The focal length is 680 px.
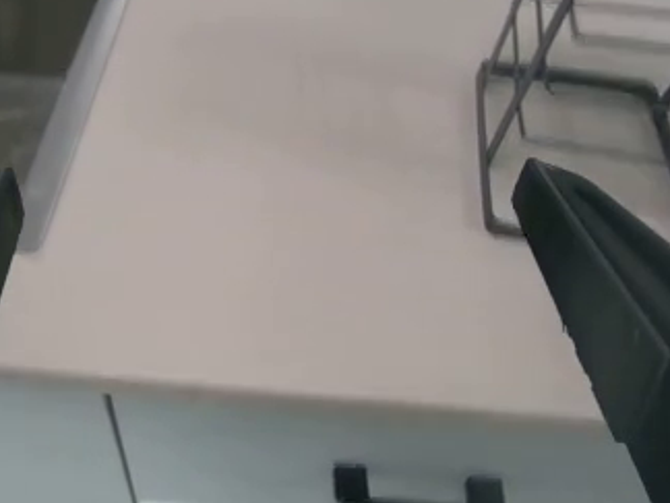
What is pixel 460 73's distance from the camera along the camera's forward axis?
0.51 metres

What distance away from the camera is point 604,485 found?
46.3 centimetres

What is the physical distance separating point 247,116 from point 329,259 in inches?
5.00

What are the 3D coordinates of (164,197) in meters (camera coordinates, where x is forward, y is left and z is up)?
(0.394, 0.102, 0.032)

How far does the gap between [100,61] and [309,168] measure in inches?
6.95

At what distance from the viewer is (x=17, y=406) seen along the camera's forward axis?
0.36m

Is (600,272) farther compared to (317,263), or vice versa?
(317,263)

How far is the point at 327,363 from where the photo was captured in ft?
1.14

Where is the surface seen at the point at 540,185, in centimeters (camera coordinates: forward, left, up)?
(13.0, -3.6, 1.2)

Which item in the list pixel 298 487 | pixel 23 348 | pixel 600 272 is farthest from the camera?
pixel 298 487

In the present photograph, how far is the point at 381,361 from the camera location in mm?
353

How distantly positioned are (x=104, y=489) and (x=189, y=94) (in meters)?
0.29

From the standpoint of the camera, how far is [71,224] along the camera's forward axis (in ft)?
1.22

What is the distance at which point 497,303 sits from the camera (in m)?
0.39

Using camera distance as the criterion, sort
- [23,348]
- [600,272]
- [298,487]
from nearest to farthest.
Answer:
[600,272] < [23,348] < [298,487]

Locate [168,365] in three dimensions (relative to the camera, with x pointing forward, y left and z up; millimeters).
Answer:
(330, 83, -56)

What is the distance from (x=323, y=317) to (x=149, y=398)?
0.323 ft

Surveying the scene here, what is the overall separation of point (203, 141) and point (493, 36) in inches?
10.12

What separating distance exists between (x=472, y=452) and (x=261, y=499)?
16.8cm

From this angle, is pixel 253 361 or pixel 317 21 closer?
pixel 253 361

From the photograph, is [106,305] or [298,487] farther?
[298,487]

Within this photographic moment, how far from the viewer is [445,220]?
41.9cm

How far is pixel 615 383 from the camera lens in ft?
0.36
